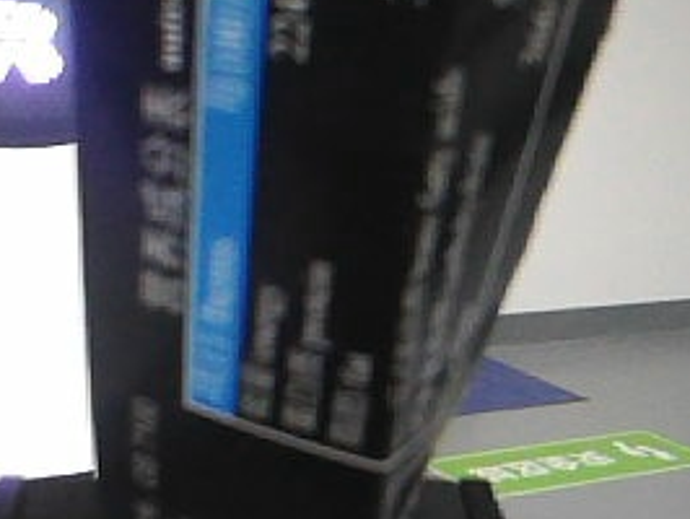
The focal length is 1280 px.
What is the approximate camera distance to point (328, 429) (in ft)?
0.24

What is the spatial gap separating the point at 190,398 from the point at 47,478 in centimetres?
3.5

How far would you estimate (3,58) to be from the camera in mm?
670

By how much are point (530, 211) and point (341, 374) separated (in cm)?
1.4

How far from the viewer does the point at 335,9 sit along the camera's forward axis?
62mm

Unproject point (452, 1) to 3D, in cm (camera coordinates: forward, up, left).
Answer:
(6.0, 1.2, -0.5)

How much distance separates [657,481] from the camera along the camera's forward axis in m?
3.25

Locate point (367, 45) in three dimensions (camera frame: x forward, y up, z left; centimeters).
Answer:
(6.2, 1.0, -0.1)

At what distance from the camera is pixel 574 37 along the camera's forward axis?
6.6 cm

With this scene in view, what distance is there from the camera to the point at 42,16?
68.5 centimetres

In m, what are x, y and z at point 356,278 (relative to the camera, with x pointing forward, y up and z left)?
(0.068, -0.001, -0.001)

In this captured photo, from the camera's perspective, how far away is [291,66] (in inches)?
2.51

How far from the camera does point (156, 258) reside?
7.2 cm

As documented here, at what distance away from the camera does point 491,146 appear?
6.6 cm
